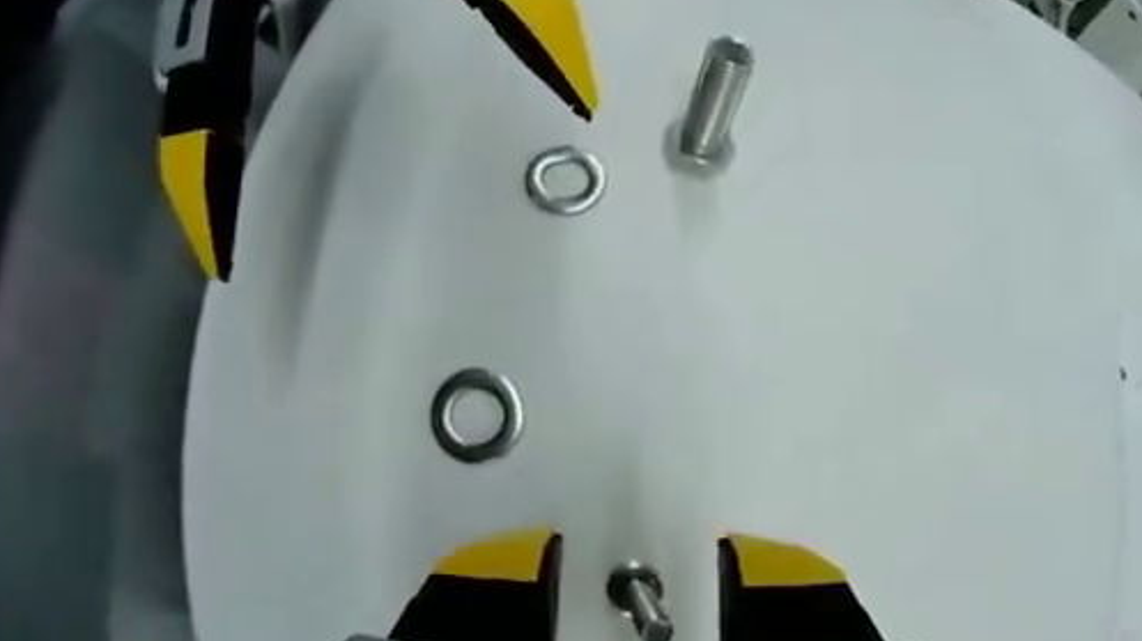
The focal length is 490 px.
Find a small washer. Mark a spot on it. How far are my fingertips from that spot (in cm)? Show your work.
Where the fingertips would meet: at (633, 550), depth ≈ 12.5 cm
Small washer: at (559, 203), depth ≈ 20.6 cm
Ahead = object depth − fingertip depth = 20.6 − 12.5 = 8.1 cm
Right of the fingertips ≈ -3.0 cm
Down from the fingertips ≈ -11.6 cm
Straight-line distance = √(ahead² + right² + down²) = √(8.1² + (-3.0)² + (-11.6)²) = 14.5 cm
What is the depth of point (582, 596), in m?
0.162
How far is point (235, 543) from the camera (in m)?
0.150
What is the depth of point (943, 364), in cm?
20.2
